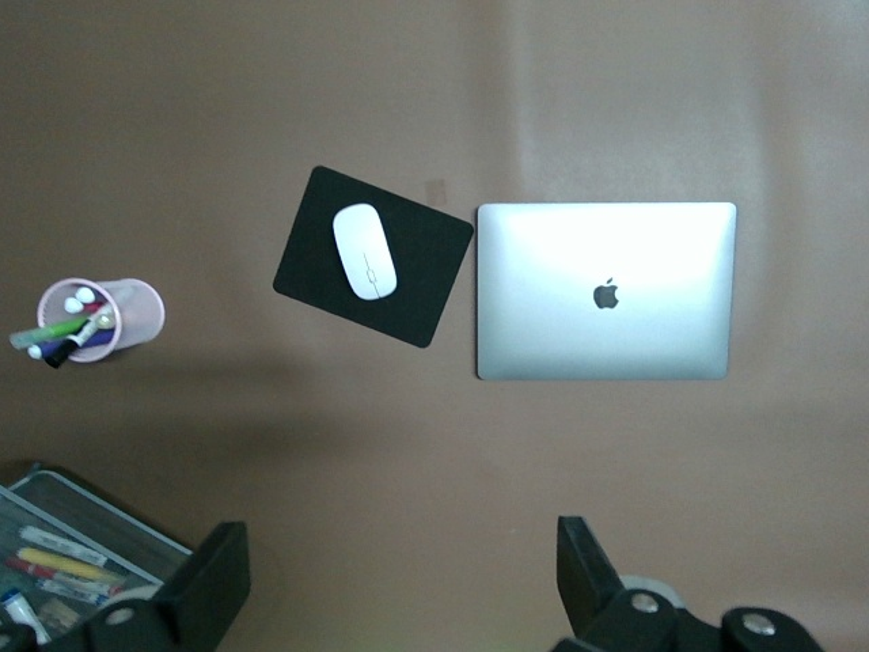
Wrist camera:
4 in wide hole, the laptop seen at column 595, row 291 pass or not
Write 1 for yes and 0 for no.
0
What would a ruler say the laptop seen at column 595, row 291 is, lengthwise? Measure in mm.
300
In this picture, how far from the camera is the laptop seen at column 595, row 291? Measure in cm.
62.6
